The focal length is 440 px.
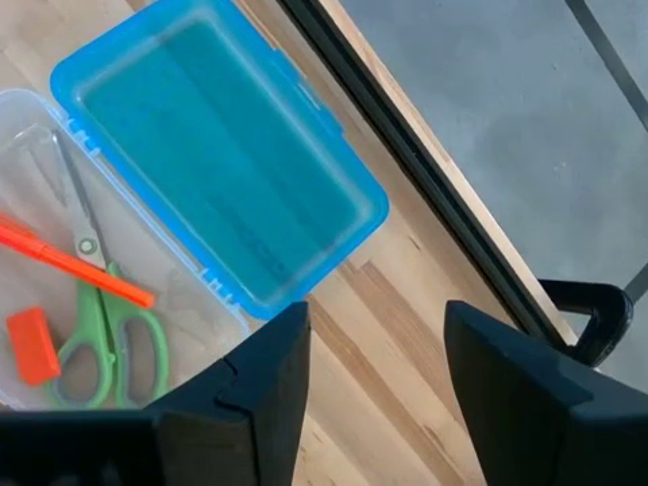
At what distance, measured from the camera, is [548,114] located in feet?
4.515

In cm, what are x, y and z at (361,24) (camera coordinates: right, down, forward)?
(10.6, -61.4, 122.7)

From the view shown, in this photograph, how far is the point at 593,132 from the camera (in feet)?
4.654

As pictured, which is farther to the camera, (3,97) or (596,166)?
(596,166)

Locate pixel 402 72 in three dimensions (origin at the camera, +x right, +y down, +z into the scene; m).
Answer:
(0.229, -0.493, 1.254)

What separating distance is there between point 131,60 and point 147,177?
0.276ft

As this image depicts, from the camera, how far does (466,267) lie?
0.378m

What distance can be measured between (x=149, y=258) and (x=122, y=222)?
31mm

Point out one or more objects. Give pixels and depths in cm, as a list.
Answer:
- pen (38, 246): 28.6 cm
- eraser (33, 343): 28.9 cm

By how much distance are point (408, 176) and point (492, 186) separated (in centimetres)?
105.2

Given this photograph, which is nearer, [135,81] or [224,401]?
[224,401]

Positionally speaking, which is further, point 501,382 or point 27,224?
point 27,224

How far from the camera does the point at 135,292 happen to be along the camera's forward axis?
293 mm

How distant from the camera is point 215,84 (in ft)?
1.086

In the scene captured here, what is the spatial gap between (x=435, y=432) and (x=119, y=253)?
289 millimetres

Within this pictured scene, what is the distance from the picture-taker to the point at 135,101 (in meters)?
0.317

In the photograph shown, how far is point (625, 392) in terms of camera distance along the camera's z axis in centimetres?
6.0

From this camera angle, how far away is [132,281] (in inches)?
12.19
